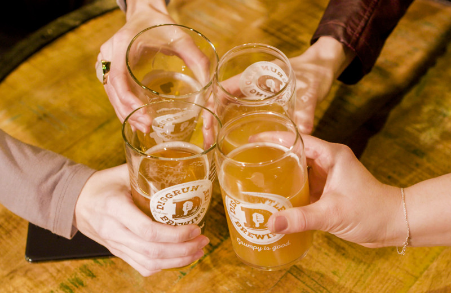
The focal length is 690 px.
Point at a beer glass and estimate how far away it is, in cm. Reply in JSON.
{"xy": [171, 161], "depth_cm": 52.4}
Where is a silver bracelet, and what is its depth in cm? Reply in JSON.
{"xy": [407, 225], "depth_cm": 59.2}
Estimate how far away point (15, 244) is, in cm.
63.7
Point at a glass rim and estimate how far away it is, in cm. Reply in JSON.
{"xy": [163, 158], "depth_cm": 51.8}
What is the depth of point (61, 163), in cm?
63.7
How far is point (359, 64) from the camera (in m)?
0.75
